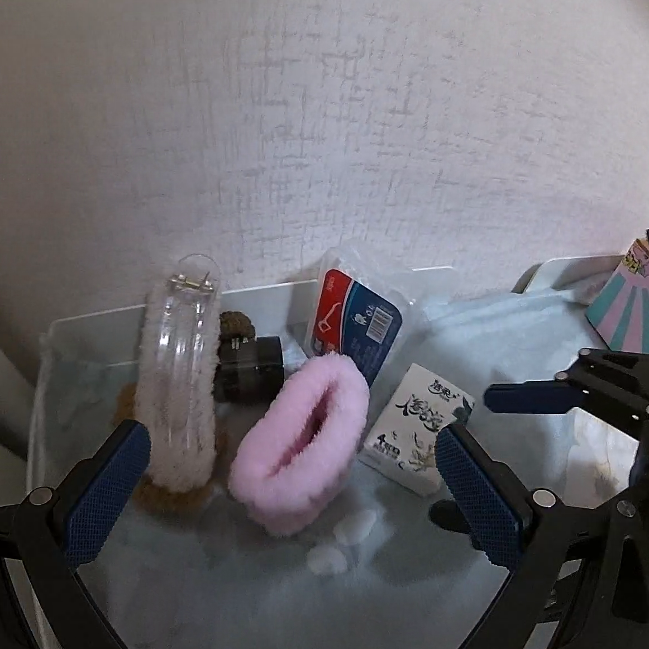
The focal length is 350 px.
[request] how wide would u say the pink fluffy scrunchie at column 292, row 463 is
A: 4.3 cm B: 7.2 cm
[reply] A: 4.3 cm
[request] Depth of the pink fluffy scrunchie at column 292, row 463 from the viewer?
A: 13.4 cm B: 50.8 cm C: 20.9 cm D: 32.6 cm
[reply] A: 13.4 cm
